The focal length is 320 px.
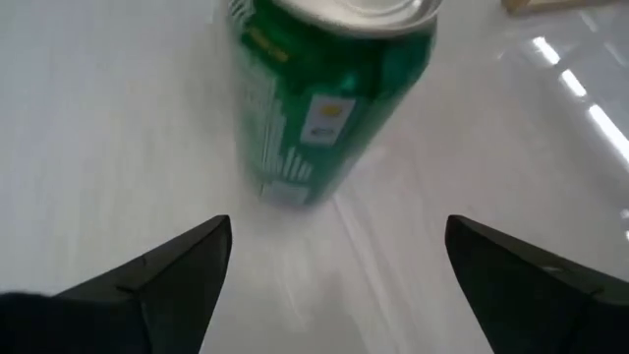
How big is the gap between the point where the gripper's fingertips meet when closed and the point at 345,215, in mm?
72

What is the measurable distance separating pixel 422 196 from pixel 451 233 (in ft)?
0.286

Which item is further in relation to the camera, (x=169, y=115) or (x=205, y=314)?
(x=169, y=115)

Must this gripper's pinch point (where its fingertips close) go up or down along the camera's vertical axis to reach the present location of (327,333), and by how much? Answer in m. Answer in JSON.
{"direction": "down", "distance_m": 0.057}

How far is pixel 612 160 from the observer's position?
228 mm

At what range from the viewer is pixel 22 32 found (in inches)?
7.86

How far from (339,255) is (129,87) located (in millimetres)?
161

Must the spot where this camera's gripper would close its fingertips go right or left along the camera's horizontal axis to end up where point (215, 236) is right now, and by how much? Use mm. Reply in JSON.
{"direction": "left", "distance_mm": 39}

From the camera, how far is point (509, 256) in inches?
3.07

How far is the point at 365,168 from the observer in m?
0.195

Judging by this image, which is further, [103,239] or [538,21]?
[538,21]

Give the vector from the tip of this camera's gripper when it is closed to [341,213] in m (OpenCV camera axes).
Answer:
(0.005, 0.002, 0.072)

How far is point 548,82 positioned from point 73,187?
0.334 meters

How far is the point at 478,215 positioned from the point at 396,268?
64 mm

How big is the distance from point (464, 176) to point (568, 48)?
181 mm

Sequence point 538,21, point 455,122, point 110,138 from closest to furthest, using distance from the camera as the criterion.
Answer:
point 110,138 → point 455,122 → point 538,21

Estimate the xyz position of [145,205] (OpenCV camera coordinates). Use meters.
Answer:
(-0.088, 0.015, 0.167)

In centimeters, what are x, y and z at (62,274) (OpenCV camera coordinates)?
(-11.7, 4.5, 14.8)

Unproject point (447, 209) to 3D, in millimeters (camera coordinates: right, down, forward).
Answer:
(80, 20, 192)

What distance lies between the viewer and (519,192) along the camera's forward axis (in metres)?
0.205

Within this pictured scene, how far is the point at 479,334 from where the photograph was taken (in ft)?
0.537

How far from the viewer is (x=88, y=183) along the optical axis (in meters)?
0.167

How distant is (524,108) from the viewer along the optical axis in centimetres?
23.7

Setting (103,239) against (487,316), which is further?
(103,239)

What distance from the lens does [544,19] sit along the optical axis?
28.7 cm

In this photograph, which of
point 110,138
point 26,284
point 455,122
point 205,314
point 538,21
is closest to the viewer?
point 205,314

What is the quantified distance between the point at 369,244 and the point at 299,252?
0.039m
